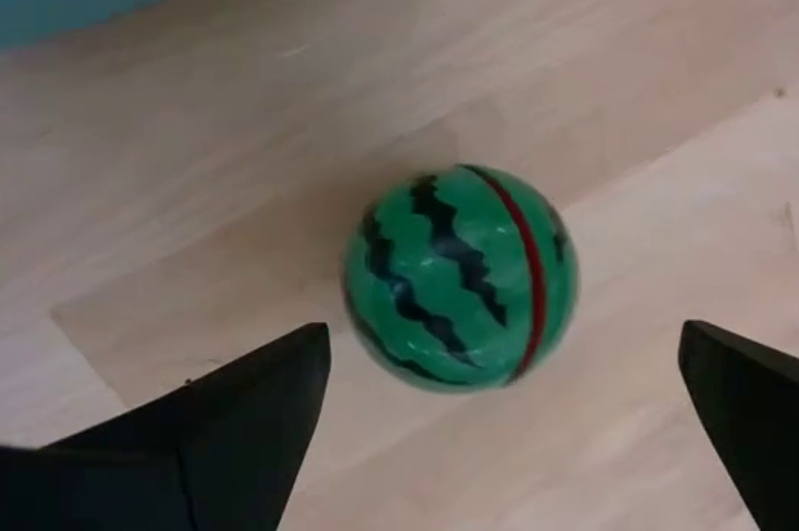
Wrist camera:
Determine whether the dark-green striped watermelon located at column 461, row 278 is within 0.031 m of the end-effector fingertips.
Yes.

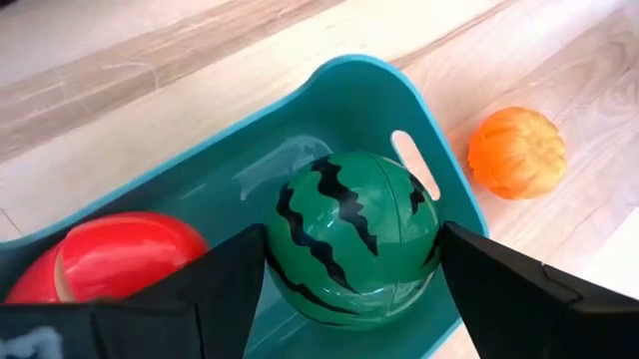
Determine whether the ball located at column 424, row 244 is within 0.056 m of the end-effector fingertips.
Yes.

